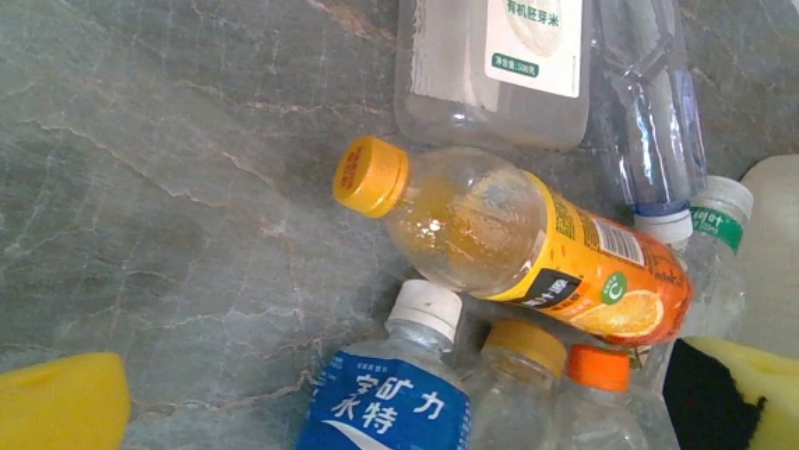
- If paint floods the photo upward from the bottom, does the blue-labelled bottle at column 386, row 431 stay clear of it longer than the orange juice bottle at column 475, row 224?
A) yes
B) no
- B
- In a y-up frame laid over the photo, is the y component of the offset vector from the blue-labelled bottle at column 386, row 431 toward the orange juice bottle at column 475, row 224 negative or positive?
A) positive
B) negative
- A
